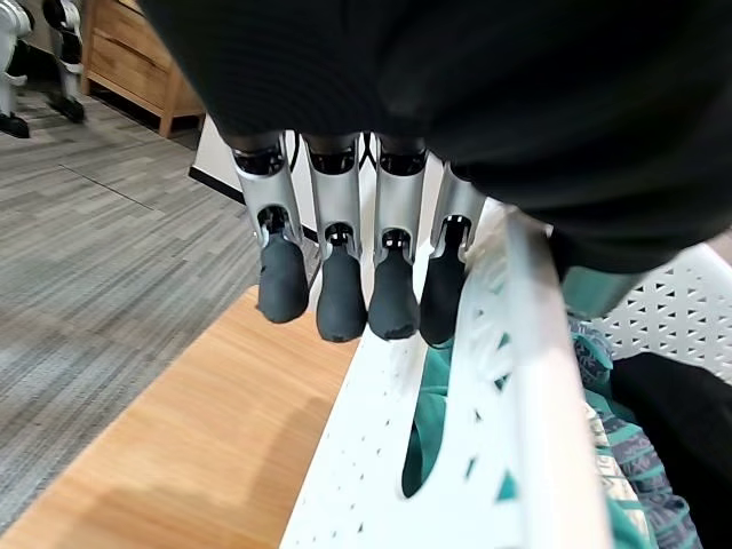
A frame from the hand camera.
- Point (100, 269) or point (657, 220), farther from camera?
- point (100, 269)
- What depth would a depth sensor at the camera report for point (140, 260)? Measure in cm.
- 117.2 cm
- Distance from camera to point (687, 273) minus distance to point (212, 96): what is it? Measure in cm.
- 19.7 cm
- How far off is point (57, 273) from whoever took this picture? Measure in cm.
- 100.0 cm
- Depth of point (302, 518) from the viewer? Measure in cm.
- 16.8 cm
